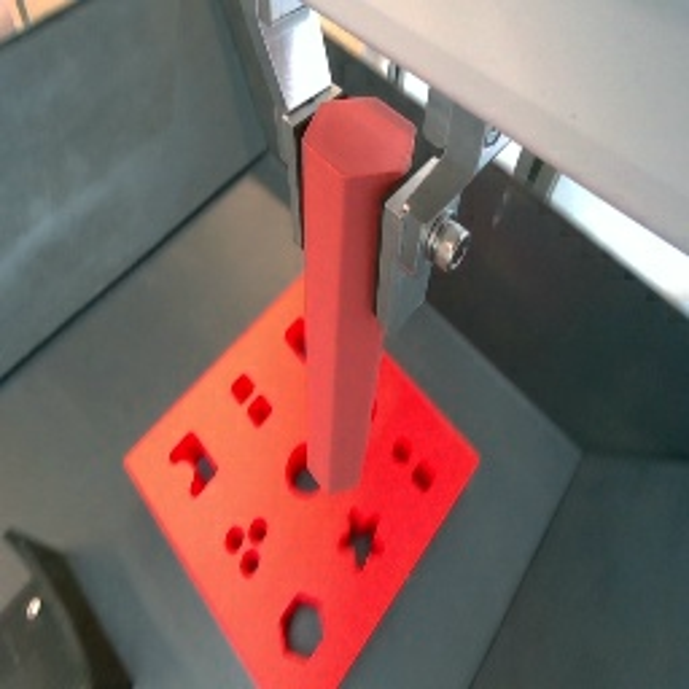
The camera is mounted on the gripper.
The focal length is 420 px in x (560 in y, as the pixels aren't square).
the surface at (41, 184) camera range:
45.8 centimeters
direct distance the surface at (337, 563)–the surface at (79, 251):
39.0 centimeters
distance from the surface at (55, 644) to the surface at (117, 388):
18.4 centimeters
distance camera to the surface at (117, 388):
45.3 centimeters
